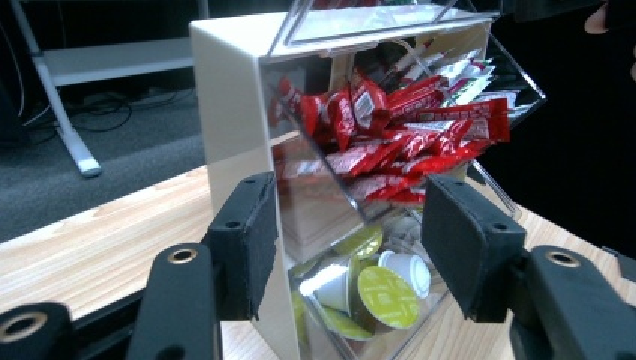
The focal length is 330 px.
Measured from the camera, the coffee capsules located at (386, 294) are 0.25 m away.
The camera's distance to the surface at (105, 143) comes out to 1.55 m.
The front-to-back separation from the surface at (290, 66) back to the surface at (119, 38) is 1.46 m.
